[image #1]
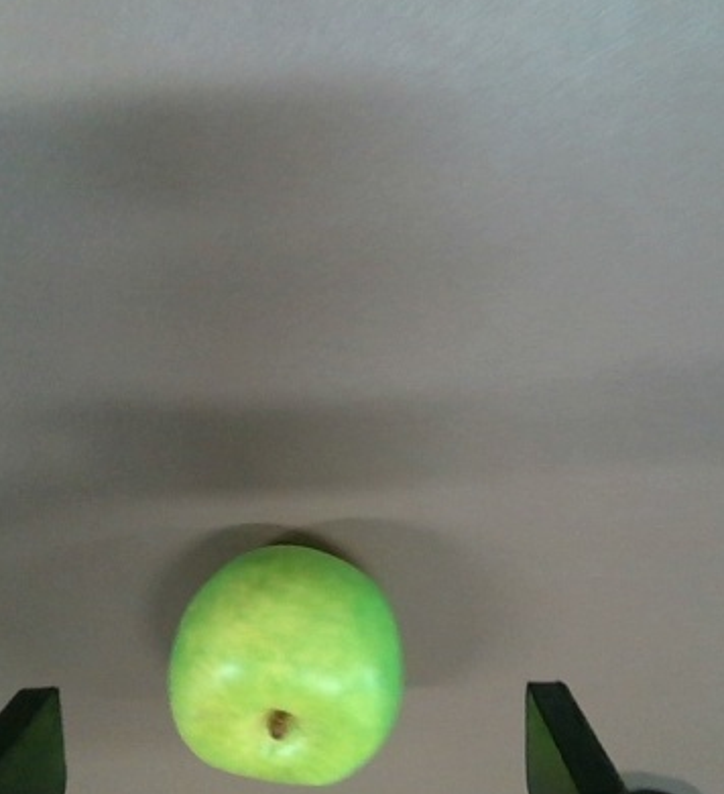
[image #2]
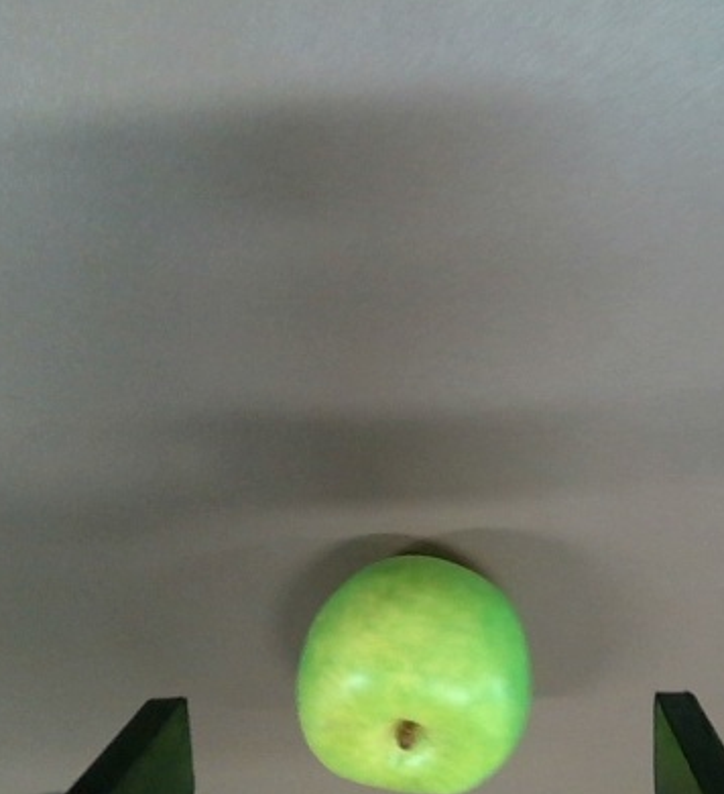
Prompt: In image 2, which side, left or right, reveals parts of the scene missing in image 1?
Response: left

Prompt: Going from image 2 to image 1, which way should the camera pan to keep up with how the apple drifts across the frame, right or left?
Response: left

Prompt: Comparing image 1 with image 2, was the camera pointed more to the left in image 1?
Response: no

